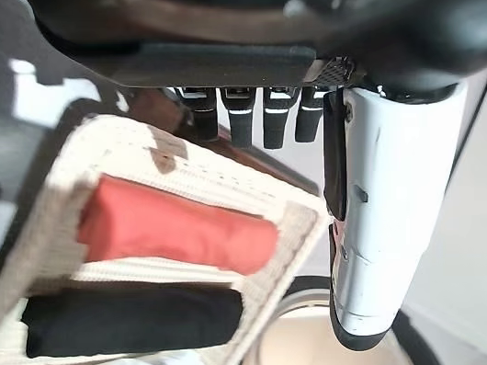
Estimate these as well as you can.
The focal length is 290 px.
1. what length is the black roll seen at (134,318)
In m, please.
roughly 0.232 metres
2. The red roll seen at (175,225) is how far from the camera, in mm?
roughly 293 millimetres
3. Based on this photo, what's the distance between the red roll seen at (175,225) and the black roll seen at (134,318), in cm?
roughly 10.5 centimetres
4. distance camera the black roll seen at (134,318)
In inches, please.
roughly 11.8 inches
